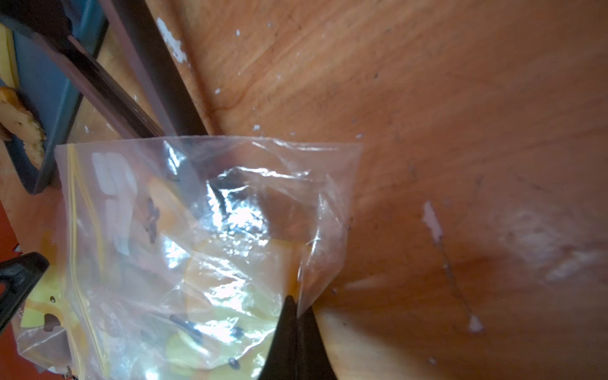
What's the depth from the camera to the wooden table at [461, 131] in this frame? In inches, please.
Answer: Maybe 2.4 in.
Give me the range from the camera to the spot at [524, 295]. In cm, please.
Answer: Roughly 6.2 cm.
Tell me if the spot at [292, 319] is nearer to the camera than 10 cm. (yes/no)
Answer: yes
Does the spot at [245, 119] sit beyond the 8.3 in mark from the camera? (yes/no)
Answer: no
